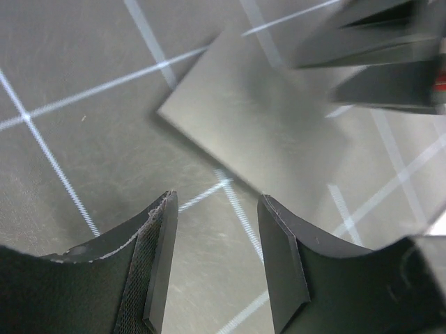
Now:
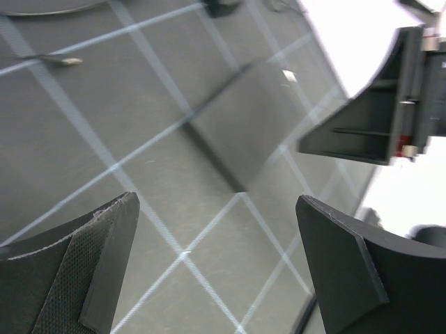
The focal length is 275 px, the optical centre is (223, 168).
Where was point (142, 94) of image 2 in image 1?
[93, 28]
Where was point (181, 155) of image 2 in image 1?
[136, 117]
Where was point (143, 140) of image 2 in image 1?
[82, 88]
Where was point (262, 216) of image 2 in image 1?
[250, 222]
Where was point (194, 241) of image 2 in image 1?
hidden
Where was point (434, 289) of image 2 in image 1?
on the gripper
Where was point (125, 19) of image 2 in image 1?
out of view
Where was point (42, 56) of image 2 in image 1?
out of view
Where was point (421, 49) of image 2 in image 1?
out of view
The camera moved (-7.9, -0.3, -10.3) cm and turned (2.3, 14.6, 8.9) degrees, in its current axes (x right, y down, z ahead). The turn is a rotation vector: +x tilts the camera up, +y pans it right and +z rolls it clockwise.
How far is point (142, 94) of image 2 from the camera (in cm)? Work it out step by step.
Same point in image 1: (93, 28)
Lens distortion: small
Without the rotation = (93, 28) rotated by (-2.3, -14.6, -8.9) degrees = (-27, 48)
Parallax in x = -27 − 142 = -169 px
Pixels from centre = -27 − 223 = -250 px
Depth = (focal length × move right − pixels from centre × move ahead) ÷ parallax = (275 × (-7.9) − (-250) × (-10.3)) ÷ (-169) = (-2172.5 − 2575) ÷ (-169) = -4747.5 ÷ (-169) = 28.1 cm
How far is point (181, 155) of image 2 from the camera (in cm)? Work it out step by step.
Same point in image 1: (136, 117)
Lens distortion: small
Without the rotation = (136, 117) rotated by (-2.3, -14.6, -8.9) degrees = (44, 144)
Parallax in x = 44 − 181 = -137 px
Pixels from centre = 44 − 223 = -179 px
Depth = (focal length × move right − pixels from centre × move ahead) ÷ parallax = (275 × (-7.9) − (-179) × (-10.3)) ÷ (-137) = (-2172.5 − 1843.7) ÷ (-137) = -4016.2 ÷ (-137) = 29.3 cm
